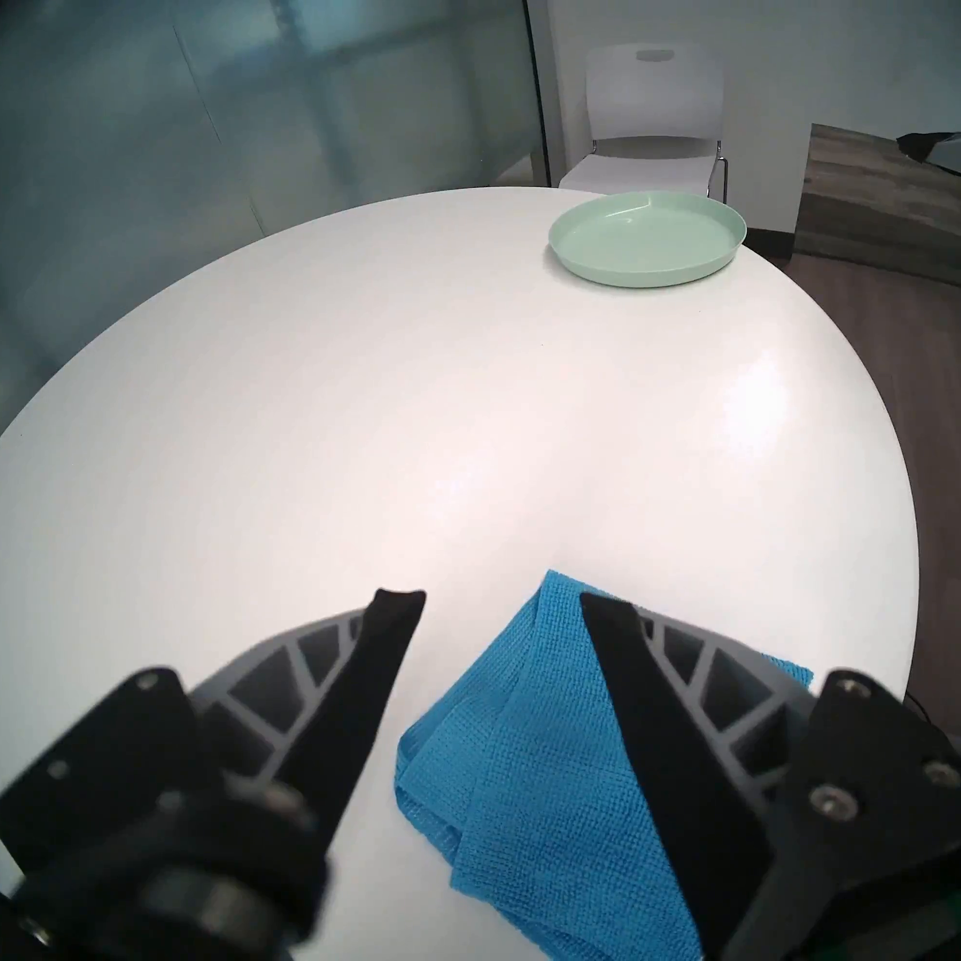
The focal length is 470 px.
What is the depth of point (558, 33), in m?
1.441
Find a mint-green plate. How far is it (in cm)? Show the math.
Pixel: (654, 238)
Opposite edges: (552, 246), (746, 231)
Span in the image = √((746 - 552)² + (246 - 231)²) = 195 px
Real span ≈ 18.1 cm
Distance = focal length · real span / span in the image = 470 · 18.1 / 195 = 43.6 cm
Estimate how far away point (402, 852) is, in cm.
17.0
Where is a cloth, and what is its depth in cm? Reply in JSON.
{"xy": [516, 779], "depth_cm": 16.5}
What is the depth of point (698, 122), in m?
1.372
